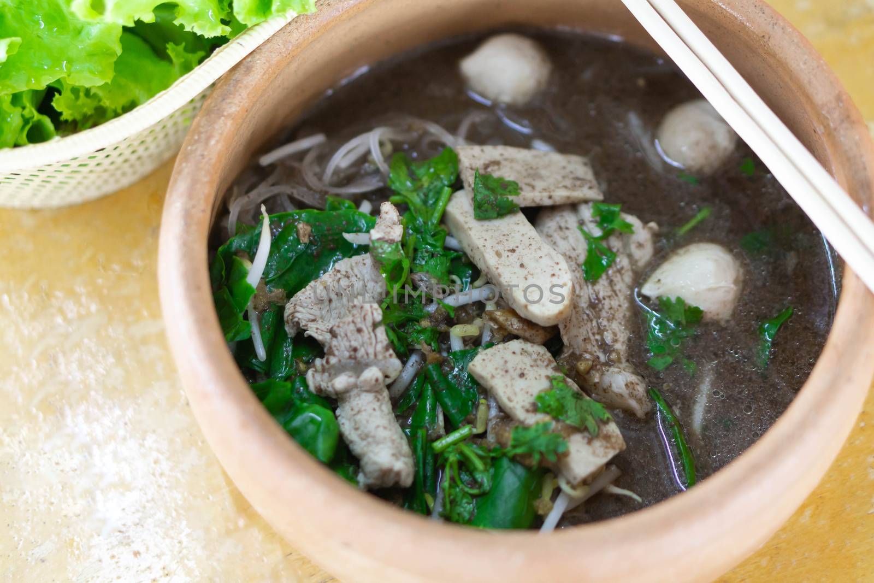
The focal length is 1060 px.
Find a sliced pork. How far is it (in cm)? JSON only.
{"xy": [601, 305], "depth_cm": 29.0}
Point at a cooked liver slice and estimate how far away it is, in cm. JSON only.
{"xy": [520, 394], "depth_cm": 26.4}
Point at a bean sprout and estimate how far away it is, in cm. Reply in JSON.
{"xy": [467, 297], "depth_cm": 28.8}
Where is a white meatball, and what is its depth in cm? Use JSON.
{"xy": [699, 280], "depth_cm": 28.6}
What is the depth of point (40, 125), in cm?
29.0
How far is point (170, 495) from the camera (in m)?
0.28
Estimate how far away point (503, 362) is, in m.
0.27
